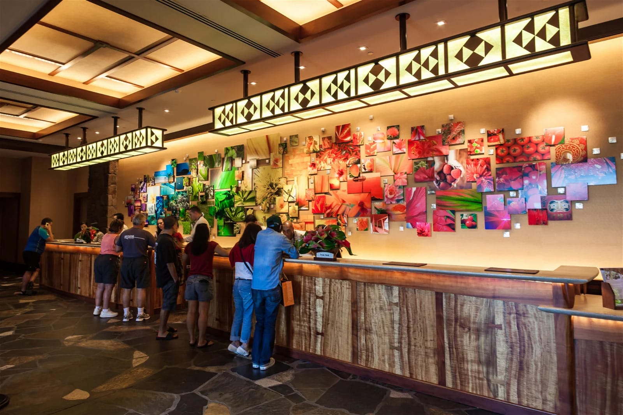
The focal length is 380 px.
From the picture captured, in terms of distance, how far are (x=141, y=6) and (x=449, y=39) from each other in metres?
3.09

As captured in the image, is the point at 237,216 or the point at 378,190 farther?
the point at 237,216

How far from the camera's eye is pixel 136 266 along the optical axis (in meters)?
5.97

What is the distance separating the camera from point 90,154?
8.16m

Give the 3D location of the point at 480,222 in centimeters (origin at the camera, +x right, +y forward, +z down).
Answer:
(228, 507, 20)

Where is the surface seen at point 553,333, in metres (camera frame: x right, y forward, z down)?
(1.83, 2.85, 0.95)

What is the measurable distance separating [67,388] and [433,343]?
3.49 meters

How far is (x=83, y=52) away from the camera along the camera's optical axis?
552cm

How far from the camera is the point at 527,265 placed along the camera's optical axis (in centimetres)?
475

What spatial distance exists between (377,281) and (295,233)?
2.37 metres

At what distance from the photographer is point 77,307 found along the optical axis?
7289 mm

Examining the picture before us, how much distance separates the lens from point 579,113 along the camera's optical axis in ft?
14.7

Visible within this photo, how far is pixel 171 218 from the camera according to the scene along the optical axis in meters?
5.07

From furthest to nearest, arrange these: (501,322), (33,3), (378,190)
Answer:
(378,190) > (33,3) > (501,322)

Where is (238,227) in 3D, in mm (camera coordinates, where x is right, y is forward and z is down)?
(-1611, 8266, 432)

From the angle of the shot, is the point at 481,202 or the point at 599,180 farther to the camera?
the point at 481,202

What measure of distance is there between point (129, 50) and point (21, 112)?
485cm

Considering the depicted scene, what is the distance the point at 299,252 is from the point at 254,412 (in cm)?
185

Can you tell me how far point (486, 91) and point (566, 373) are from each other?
368cm

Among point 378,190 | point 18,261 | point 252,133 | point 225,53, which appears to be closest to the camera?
point 225,53

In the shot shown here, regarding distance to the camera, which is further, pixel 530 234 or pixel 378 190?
pixel 378 190

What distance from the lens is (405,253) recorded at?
18.8 ft

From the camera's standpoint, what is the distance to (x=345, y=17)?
4.21 meters
